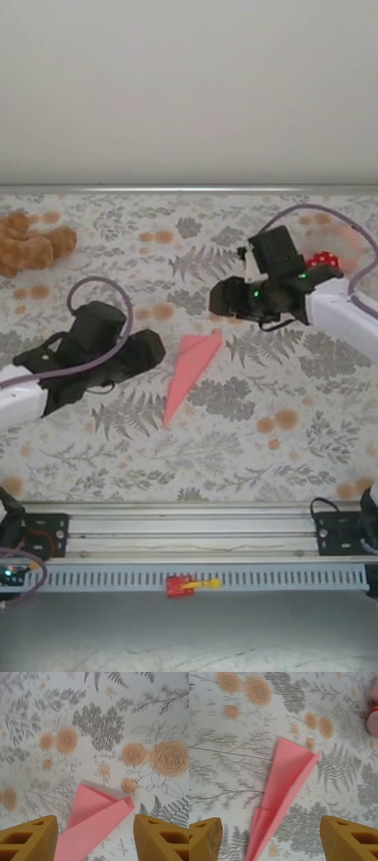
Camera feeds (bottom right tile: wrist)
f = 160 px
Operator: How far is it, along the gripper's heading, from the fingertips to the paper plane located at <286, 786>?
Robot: Roughly 122 millimeters.
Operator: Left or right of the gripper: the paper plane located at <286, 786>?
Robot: Right.
